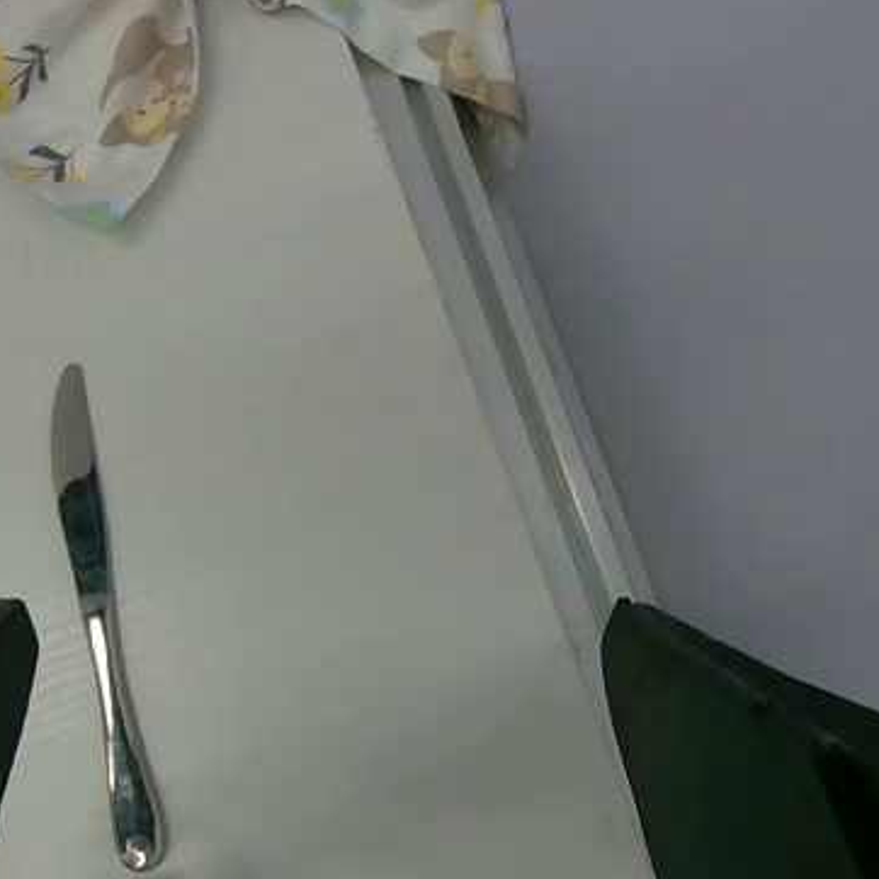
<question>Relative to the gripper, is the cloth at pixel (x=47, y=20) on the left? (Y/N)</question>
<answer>Y</answer>
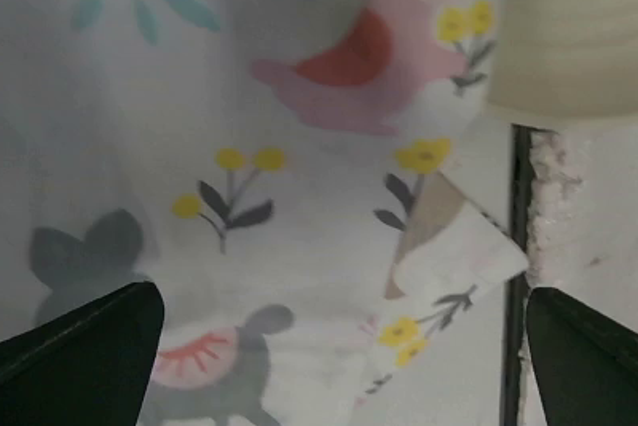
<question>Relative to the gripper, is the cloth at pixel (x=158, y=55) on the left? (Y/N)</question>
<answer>Y</answer>
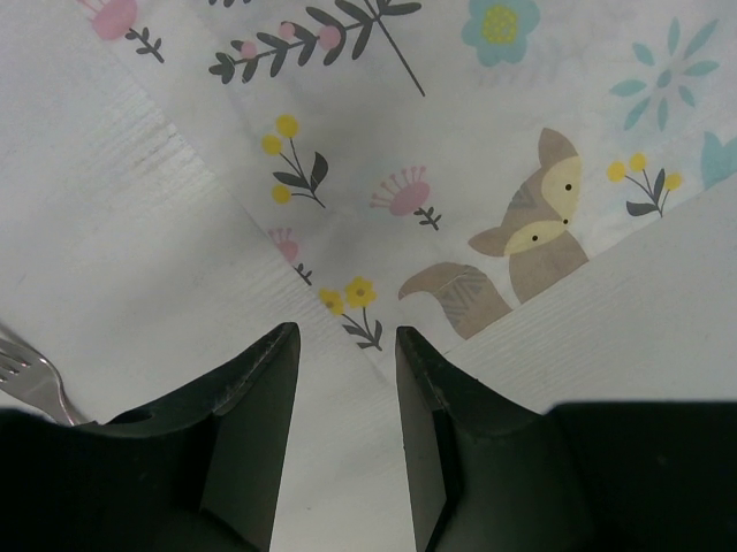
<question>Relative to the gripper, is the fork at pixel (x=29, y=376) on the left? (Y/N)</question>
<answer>Y</answer>
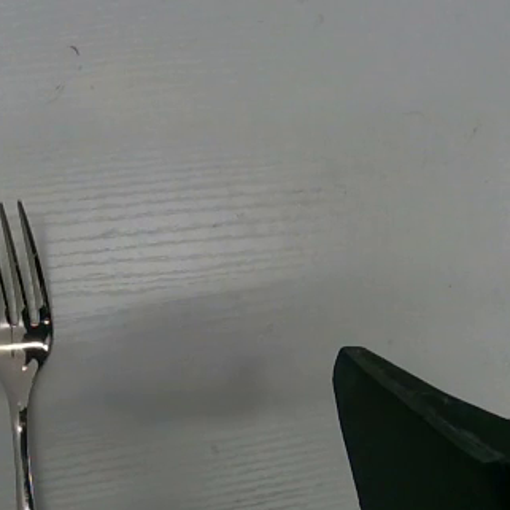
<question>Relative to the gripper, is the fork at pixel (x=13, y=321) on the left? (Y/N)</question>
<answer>Y</answer>
